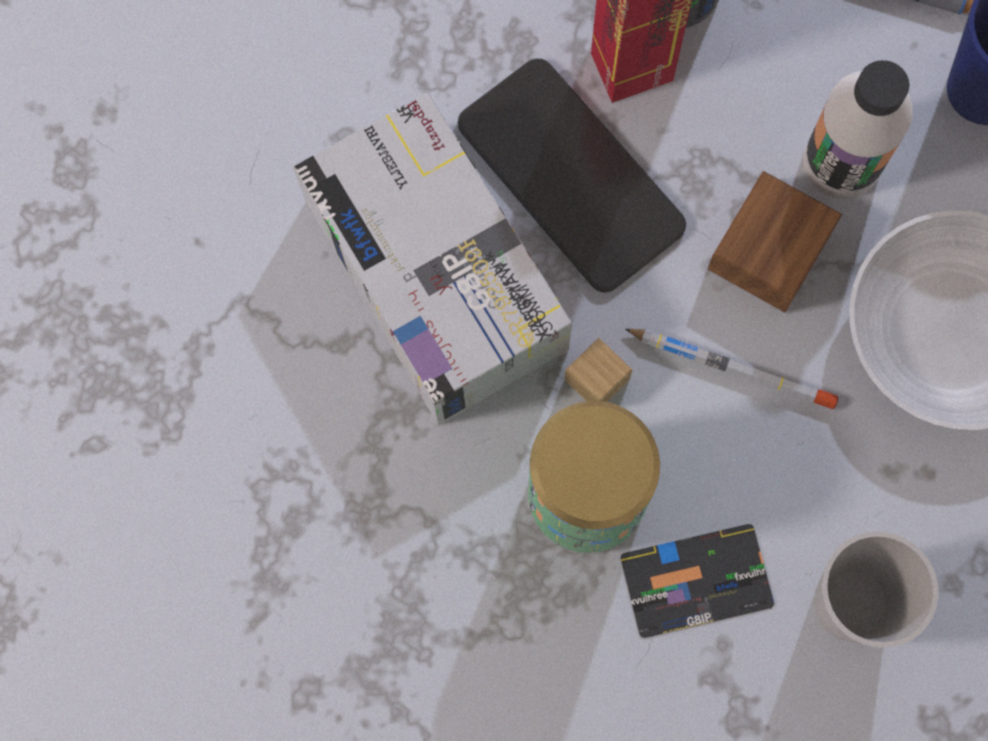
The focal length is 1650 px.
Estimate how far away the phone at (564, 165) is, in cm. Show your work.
Real size ≈ 15.7 cm
Endpoints: (496, 85), (648, 263)
Apparent size = √((648 - 496)² + (263 - 85)²) = 234 px
Depth = focal length × real size / apparent size = 1650 × 15.7 / 234 = 110.7 cm
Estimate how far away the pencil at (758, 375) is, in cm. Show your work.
Real size ≈ 14.1 cm
Endpoints: (625, 328), (836, 403)
Apparent size = √((836 - 625)² + (403 - 328)²) = 224 px
Depth = focal length × real size / apparent size = 1650 × 14.1 / 224 = 103.9 cm
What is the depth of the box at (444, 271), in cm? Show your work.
Real size ≈ 18.4 cm
Endpoints: (360, 129), (510, 383)
Apparent size = √((510 - 360)² + (383 - 129)²) = 295 px
Depth = focal length × real size / apparent size = 1650 × 18.4 / 295 = 102.9 cm
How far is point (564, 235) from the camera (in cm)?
107.2
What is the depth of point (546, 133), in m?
1.089
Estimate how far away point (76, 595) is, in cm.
102.9
